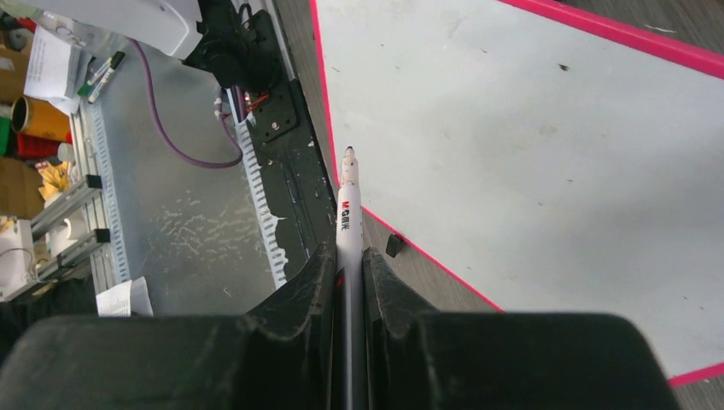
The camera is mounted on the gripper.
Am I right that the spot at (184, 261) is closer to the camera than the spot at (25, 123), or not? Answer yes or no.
yes
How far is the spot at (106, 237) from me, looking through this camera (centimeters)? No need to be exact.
I'd say 72 centimetres.
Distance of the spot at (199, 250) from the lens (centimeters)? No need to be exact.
The spot at (199, 250) sits about 60 centimetres away.
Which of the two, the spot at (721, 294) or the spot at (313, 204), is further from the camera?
Probably the spot at (313, 204).
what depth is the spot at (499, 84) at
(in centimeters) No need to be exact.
It's roughly 21 centimetres from the lens.
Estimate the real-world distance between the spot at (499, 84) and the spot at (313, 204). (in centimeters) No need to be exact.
33 centimetres
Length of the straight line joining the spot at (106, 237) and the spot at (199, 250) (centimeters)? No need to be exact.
Close to 27 centimetres.
